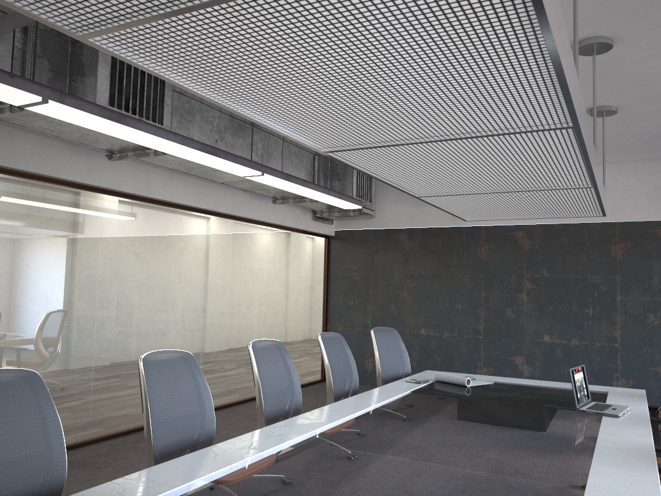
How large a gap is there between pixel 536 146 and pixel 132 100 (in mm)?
2827

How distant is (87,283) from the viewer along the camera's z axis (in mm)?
5428

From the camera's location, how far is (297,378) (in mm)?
4016

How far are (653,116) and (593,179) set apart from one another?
2650 mm

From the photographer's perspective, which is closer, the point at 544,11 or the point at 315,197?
the point at 544,11

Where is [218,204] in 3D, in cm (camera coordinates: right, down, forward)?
(-136, -53, 698)

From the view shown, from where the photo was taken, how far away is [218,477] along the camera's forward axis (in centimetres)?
231

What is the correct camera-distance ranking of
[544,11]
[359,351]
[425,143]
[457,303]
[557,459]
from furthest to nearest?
[359,351] > [457,303] > [425,143] > [557,459] > [544,11]

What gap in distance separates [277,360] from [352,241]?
5.76 metres

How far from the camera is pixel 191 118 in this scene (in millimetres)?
5164

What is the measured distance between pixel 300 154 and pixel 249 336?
8.47 ft

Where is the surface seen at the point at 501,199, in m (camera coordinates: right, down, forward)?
(1.44, -0.41, 4.81)

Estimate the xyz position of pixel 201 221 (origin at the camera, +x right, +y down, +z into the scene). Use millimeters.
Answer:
(-1549, -322, 6887)

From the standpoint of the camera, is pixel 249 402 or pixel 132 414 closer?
pixel 132 414

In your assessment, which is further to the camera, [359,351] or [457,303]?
[359,351]

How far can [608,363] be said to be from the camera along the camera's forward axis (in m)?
7.65

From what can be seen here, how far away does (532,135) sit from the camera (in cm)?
289

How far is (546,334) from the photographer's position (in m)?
8.03

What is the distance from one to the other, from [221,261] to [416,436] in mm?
4619

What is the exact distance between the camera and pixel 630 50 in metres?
4.27

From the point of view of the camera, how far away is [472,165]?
141 inches

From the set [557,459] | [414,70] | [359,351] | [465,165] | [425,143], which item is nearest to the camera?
[414,70]

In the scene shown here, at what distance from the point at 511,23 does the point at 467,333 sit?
727 centimetres
